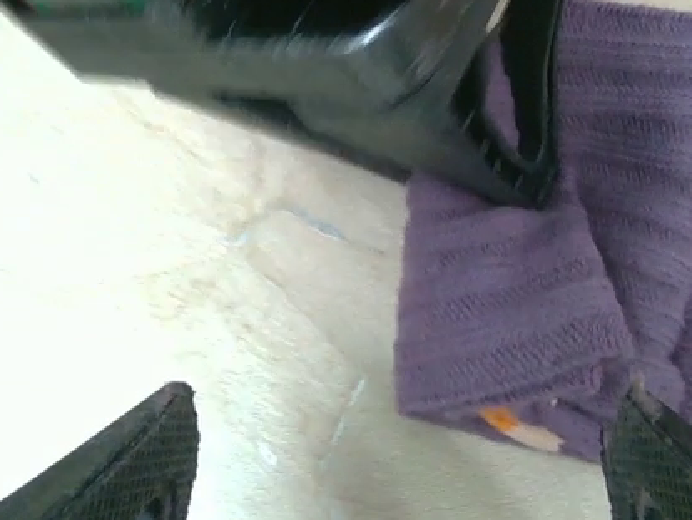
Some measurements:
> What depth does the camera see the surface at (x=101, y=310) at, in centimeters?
About 16.0 cm.
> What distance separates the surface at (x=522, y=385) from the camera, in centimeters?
About 12.2 cm.
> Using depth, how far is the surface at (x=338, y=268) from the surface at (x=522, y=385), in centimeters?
About 5.6 cm.
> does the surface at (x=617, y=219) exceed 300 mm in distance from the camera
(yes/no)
No.
